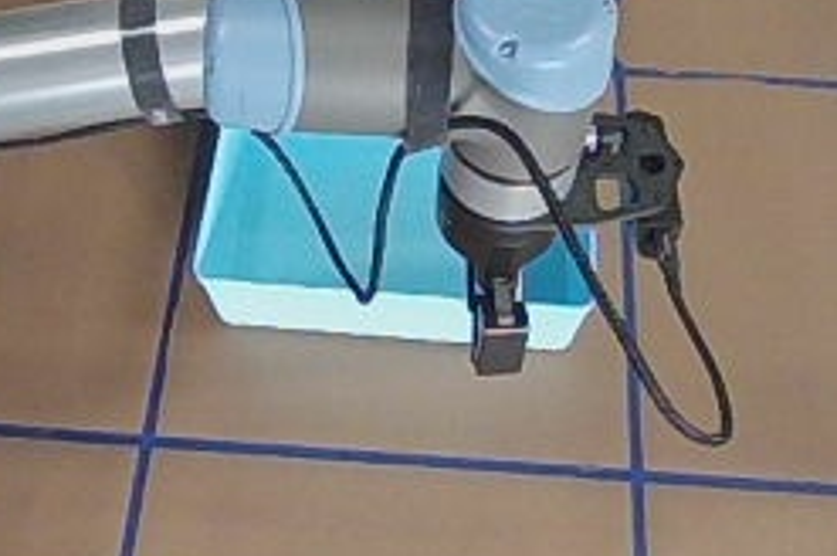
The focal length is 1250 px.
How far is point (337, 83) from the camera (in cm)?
58.4
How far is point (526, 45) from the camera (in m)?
0.556
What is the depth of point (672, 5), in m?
1.288
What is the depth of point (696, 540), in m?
0.978
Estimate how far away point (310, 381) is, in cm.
105.4
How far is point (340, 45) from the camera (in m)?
0.581
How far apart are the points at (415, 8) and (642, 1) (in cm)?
74.8
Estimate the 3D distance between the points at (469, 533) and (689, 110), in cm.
46.5
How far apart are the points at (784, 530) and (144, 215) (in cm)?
60.4
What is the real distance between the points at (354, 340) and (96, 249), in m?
0.248
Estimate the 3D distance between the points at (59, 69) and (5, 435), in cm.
44.9
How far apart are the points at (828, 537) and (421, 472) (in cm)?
32.2
